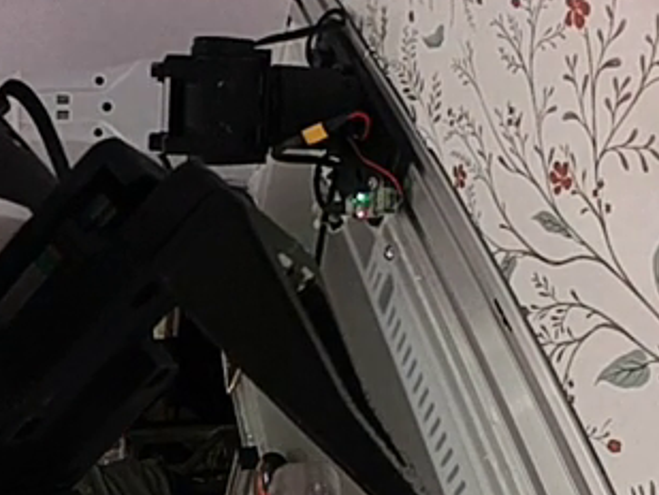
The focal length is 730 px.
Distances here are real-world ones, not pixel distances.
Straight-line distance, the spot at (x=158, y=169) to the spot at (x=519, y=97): ten inches.
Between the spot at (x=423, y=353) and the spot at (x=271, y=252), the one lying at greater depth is the spot at (x=423, y=353).
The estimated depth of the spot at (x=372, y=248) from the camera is twenty-one inches.
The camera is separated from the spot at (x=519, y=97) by fourteen inches.
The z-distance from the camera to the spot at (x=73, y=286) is five inches.
